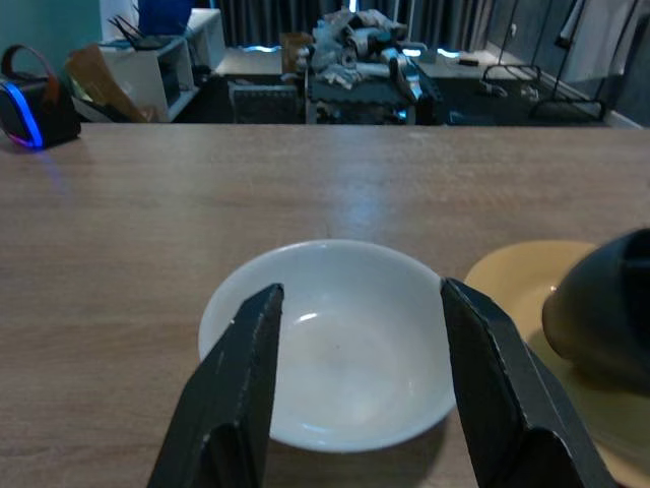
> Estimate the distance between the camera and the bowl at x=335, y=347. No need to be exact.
~252 millimeters
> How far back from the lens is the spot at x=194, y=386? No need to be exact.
~73 millimeters
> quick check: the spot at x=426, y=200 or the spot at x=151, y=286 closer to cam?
the spot at x=151, y=286
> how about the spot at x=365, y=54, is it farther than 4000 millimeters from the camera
no
